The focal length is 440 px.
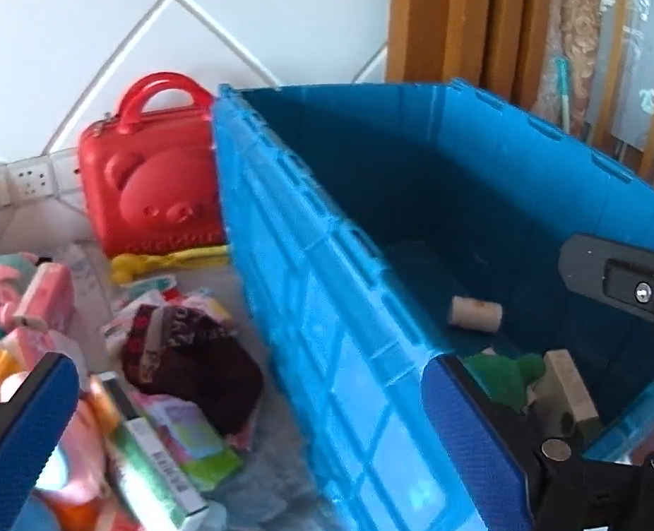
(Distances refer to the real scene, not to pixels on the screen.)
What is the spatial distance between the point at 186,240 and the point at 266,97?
0.257 metres

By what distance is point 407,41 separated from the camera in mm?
766

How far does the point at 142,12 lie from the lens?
1.914 ft

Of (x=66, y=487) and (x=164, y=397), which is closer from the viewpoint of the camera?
(x=66, y=487)

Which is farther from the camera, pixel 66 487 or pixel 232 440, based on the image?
pixel 232 440

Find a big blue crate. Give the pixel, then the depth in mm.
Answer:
(329, 351), 263 mm

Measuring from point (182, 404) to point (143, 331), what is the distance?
0.138 m

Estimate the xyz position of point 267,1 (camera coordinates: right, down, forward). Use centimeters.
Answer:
(-9.4, -48.2, 68.7)

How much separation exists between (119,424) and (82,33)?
0.610 meters

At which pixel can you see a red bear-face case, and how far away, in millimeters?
(153, 181), 592 millimeters

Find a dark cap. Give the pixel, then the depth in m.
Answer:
(190, 356), 0.473 m

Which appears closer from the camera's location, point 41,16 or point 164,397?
point 164,397

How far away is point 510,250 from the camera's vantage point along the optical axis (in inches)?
23.65

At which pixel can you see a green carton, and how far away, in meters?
[147, 478], 0.260 meters

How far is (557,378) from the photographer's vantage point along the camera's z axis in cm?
46.8

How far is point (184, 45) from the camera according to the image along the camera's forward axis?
2.155ft

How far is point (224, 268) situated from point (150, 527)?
457mm

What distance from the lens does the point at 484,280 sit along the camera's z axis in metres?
0.661

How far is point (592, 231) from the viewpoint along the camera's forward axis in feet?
1.526

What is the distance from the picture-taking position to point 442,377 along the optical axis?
0.107 metres

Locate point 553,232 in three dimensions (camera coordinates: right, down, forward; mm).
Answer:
(303, -37, 523)
